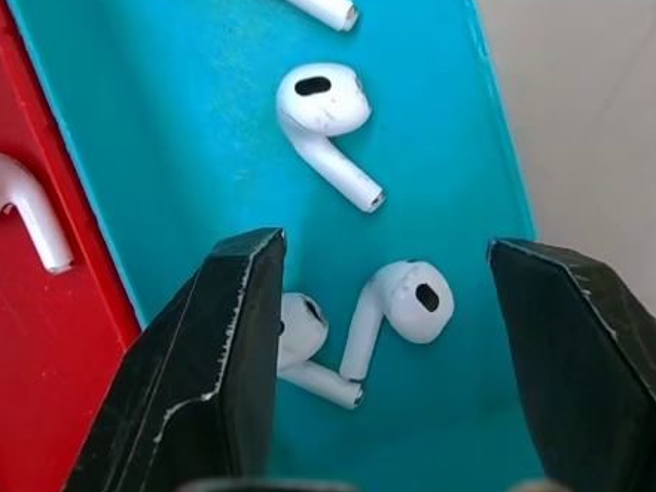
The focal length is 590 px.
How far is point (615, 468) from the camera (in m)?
0.067
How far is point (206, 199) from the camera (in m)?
0.130
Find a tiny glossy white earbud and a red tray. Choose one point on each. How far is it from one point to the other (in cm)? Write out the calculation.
Tiny glossy white earbud: at (408, 292), depth ~ 12.2 cm
Red tray: at (8, 350), depth ~ 14.1 cm
Difference across the image ~ 9.7 cm
Depth difference = 14.1 - 12.2 = 1.9 cm
Total distance = sqrt(difference across the image**2 + depth difference**2) = sqrt(9.7**2 + 1.9**2) = 9.9 cm
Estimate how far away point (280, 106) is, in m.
0.122
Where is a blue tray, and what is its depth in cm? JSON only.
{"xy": [164, 52], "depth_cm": 12.5}
